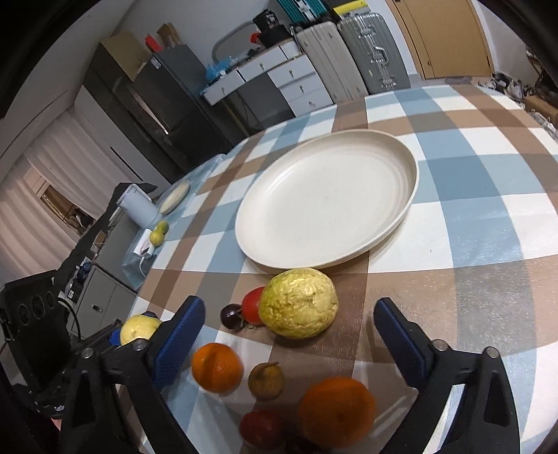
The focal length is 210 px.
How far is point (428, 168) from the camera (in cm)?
17.7
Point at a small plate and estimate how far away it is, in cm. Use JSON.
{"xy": [174, 200], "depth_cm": 84.2}
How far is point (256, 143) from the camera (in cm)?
47.5
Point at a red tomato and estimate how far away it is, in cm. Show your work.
Pixel: (251, 305)
Endpoints: (252, 324), (253, 289)
Apparent span = sqrt((253 - 252)**2 + (324 - 289)**2) = 35 px
True span ~ 2.8 cm
Distance from the camera = focal length * true span / apparent span = 210 * 2.8 / 35 = 16.8 cm
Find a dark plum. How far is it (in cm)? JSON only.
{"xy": [230, 316], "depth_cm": 16.6}
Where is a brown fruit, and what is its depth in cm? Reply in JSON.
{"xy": [265, 379], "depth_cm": 11.7}
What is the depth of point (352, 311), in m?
0.14
